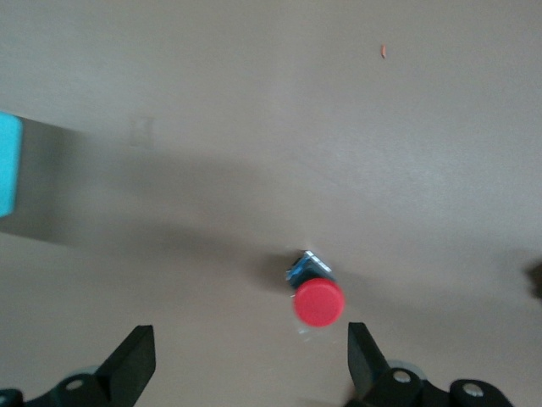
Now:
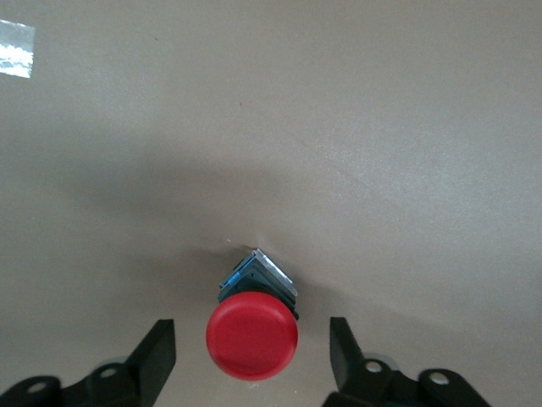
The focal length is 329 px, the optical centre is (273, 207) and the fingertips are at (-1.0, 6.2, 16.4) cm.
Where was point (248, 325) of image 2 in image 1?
[317, 296]
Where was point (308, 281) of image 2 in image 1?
[341, 270]
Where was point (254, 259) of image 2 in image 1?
[308, 258]
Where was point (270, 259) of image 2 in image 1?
[317, 257]
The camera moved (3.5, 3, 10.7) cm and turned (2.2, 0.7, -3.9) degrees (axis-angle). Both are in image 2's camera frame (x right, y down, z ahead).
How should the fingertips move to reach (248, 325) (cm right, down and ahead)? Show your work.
Same point in image 1: (317, 296)
Lens distortion: small
Without the rotation = (317, 296) rotated by (-2.2, -0.7, 3.9) degrees = (307, 312)
Shift in x = 307 - 248 = 59 px
Pixels from centre = 307 - 273 = 34 px
Depth = (focal length × move right - pixels from centre × move ahead) / shift = (329 × 3.5 - 34 × 10.7) / 59 = (1151.5 - 363.8) / 59 = 787.7 / 59 = 13.4 cm
Right of the camera = (x - centre x) × depth / focal length = (248 - 273) × 13.4 / 329 = -1.0 cm
Down from the camera = (y - centre y) × depth / focal length = (325 - 207) × 13.4 / 329 = 4.8 cm
Offset = (right, down, depth) - fingertips = (-1.0, 4.8, 13.4) - (-1.0, 6.2, 16.4) = (0.0, -1.4, -3.0) cm
Would the fingertips close on that exact spot? maybe
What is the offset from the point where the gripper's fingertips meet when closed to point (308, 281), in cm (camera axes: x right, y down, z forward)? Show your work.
Same point in image 1: (341, 270)
Lens distortion: small
Without the rotation = (341, 270) rotated by (-2.2, -0.7, 3.9) degrees = (332, 287)
Shift in x = 332 - 308 = 24 px
Pixels from centre = 332 - 273 = 59 px
Depth = (focal length × move right - pixels from centre × move ahead) / shift = (329 × 3.5 - 59 × 10.7) / 24 = (1151.5 - 631.3) / 24 = 520.2 / 24 = 21.7 cm
Right of the camera = (x - centre x) × depth / focal length = (308 - 273) × 21.7 / 329 = 2.3 cm
Down from the camera = (y - centre y) × depth / focal length = (281 - 207) × 21.7 / 329 = 4.9 cm
Offset = (right, down, depth) - fingertips = (2.3, 4.9, 21.7) - (-1.0, 6.2, 16.4) = (3.3, -1.3, 5.3) cm
Would the fingertips close on that exact spot? no
